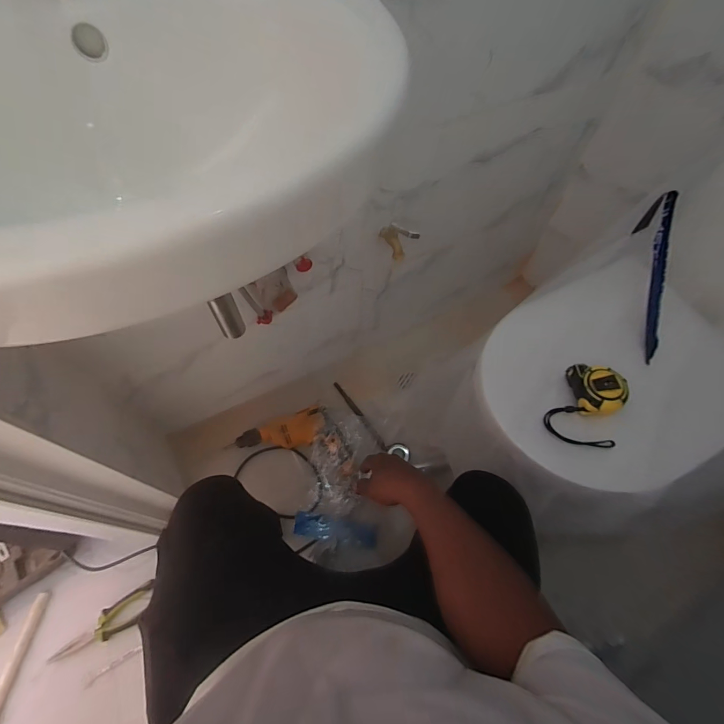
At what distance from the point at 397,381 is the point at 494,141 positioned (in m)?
0.616

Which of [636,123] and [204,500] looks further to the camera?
[636,123]

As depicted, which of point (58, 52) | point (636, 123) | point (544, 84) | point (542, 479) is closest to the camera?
point (58, 52)

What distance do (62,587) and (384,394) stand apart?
0.853m

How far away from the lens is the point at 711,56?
0.700 meters

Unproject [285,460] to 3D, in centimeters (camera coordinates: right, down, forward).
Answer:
(-19.4, 25.2, 95.2)

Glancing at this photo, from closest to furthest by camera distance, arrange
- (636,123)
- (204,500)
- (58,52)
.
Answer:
(58,52) < (204,500) < (636,123)

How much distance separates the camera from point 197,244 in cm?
16.6

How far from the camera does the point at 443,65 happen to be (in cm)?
57.6

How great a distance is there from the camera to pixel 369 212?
722mm

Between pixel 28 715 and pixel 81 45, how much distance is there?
1.075 metres

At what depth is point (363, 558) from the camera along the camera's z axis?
845mm

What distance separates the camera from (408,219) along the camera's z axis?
764mm

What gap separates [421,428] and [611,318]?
1.681 feet

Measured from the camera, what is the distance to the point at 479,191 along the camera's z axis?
39.59 inches

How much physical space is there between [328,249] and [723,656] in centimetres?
96.3

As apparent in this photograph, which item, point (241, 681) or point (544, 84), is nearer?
point (241, 681)

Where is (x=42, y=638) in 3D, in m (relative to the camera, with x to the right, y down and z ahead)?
(-0.661, 0.573, 0.773)

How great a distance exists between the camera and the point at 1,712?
709 mm

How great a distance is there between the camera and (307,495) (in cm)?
90.3

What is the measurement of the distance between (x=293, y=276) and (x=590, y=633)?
0.972 metres

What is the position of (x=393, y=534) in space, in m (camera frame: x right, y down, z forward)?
(0.071, 0.389, 0.844)

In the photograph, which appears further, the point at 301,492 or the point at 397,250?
the point at 301,492
